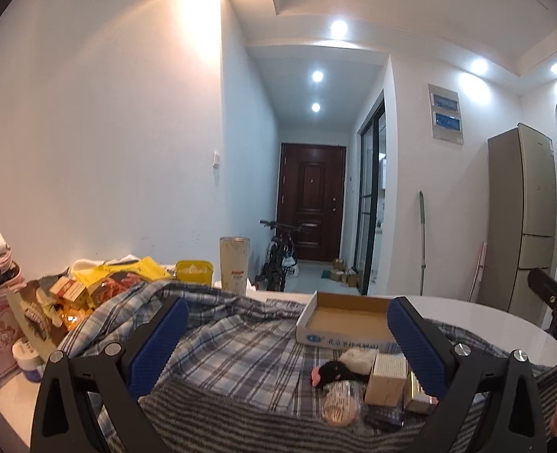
Question: What distance separates the round wrapped pastry seen at (341, 402) from the camera? No need to be exact. Reply in plain English.
Answer: About 8 in from the camera.

Question: I'd like to know the distance between the plaid shirt seen at (226, 348) and the round wrapped pastry seen at (341, 402). No need to be exact. Reply in plain English.
Answer: Straight line: 10 in.

Question: Looking at this photo, what's the depth of the empty cardboard tray seen at (347, 322)? No need to be exact. Reply in plain English.
Answer: The depth is 19 in.

Question: Which one is more distant from the lens: the plaid shirt seen at (226, 348) or the beige box seen at (386, 375)? Reply in plain English.
Answer: The plaid shirt, I'd say.

Question: Camera distance of the tall paper cup seen at (235, 264)? No need to be exact. Reply in plain English.
Answer: Close to 24 in.

Question: Need the farther of the spot at pixel (199, 63) and the spot at pixel (395, 366) from the camera. Reply in plain English.
Answer: The spot at pixel (199, 63), I'd say.

Question: In terms of distance from the camera, by what margin does the spot at pixel (326, 248) exceed the spot at pixel (168, 184)? No need to be exact. Reply in plain English.
Answer: 131 in behind.

